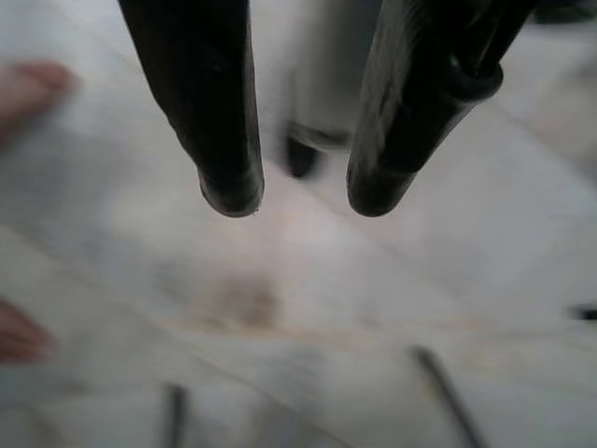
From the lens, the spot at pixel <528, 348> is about 0.765 m away.
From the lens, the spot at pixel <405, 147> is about 0.068 m away.
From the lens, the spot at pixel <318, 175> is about 0.581 m away.
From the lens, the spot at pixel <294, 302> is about 0.596 m away.
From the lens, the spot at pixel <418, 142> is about 0.066 m away.
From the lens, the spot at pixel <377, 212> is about 0.101 m away.
